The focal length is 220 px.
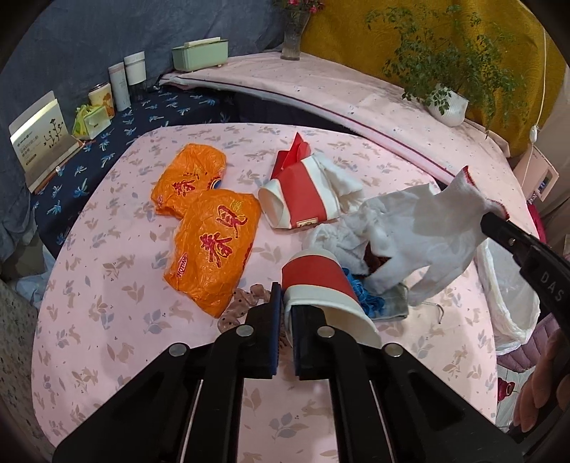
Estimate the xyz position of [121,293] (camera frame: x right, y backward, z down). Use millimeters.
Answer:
(-189, -193, 71)

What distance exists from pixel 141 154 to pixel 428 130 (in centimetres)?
71.7

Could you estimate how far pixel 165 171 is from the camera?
27.9cm

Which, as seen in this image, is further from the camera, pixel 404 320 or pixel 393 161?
pixel 393 161

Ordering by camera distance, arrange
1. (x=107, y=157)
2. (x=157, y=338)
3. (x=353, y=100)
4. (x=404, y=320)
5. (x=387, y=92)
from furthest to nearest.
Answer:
1. (x=387, y=92)
2. (x=353, y=100)
3. (x=107, y=157)
4. (x=404, y=320)
5. (x=157, y=338)

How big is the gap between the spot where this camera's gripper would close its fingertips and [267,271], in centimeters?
10.2

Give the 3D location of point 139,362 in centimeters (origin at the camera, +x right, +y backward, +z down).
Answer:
(-14.5, -15.2, 13.1)

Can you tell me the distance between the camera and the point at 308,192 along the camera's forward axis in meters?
0.260

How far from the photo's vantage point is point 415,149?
382 mm

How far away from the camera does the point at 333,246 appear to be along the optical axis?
0.220 m

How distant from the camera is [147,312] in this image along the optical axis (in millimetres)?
186

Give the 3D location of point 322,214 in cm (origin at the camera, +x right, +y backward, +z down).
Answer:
(4.4, -26.2, -2.1)

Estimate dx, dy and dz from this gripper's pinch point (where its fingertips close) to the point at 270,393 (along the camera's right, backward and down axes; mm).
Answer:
(-13, -26, 110)

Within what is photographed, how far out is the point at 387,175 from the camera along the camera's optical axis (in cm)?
35.6

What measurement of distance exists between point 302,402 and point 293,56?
1197mm

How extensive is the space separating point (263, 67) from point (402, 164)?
625mm

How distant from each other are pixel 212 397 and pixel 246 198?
0.741 feet

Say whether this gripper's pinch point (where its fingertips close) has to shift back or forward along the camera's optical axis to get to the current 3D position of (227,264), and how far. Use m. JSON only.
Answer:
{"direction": "forward", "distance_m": 0.076}

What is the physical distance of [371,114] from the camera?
41.5 centimetres

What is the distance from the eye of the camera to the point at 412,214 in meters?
0.185

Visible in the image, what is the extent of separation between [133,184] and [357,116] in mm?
464

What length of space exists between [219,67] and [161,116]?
341 millimetres

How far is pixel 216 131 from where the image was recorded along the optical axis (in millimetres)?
401

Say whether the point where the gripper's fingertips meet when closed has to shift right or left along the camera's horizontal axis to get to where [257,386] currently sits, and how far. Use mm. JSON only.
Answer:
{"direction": "left", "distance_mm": 25}

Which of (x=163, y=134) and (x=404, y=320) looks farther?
(x=163, y=134)

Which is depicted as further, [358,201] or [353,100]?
[353,100]

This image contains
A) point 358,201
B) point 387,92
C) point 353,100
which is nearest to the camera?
point 358,201
